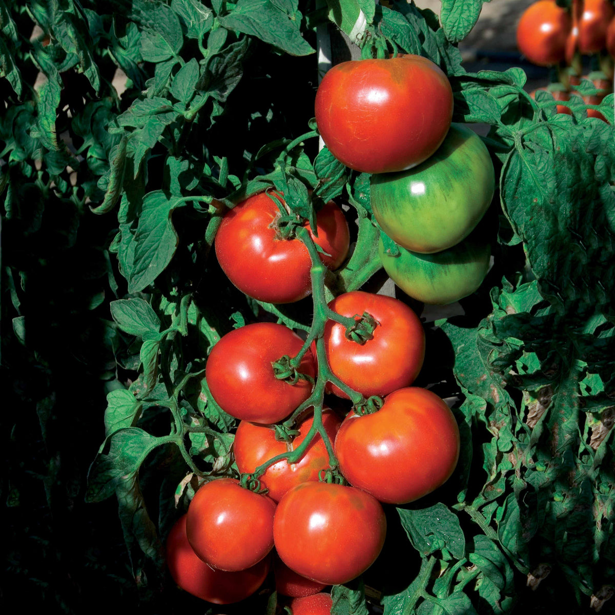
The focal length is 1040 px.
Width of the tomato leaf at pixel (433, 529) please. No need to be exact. approximately 4 cm
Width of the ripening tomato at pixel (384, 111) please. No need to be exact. approximately 8 cm
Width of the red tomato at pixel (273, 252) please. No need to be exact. approximately 9 cm
